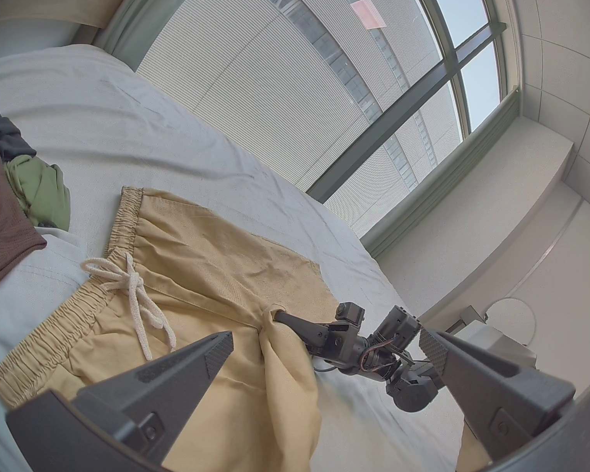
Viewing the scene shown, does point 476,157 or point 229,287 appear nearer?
point 229,287

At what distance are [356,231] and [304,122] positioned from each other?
112.7cm

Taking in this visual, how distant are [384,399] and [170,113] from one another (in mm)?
1028

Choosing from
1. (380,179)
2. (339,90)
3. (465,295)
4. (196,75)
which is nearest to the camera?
(196,75)

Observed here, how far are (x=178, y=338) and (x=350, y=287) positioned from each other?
55.6cm

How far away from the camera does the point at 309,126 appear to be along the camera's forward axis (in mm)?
1170

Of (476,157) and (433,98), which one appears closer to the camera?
(433,98)

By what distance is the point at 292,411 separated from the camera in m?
0.160

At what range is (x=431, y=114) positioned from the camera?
4.293ft

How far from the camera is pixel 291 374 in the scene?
0.665 ft

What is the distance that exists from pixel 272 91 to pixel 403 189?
4.738 feet

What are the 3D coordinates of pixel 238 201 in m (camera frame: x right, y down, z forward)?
(-0.148, -0.090, 0.519)

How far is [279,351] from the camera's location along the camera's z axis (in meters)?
0.217

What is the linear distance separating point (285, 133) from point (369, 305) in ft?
3.451

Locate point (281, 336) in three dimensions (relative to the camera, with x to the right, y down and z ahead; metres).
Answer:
(-0.018, 0.120, 0.229)

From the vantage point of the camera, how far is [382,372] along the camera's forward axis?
0.243 meters

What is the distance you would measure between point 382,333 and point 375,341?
0.052ft

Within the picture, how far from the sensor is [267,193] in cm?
74.1

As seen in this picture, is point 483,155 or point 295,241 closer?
point 295,241

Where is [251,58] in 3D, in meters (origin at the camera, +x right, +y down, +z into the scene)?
(-0.248, -0.898, 0.814)

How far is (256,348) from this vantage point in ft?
0.758

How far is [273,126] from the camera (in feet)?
3.606

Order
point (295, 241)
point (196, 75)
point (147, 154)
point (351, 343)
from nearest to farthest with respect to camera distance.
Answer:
point (351, 343) < point (147, 154) < point (295, 241) < point (196, 75)
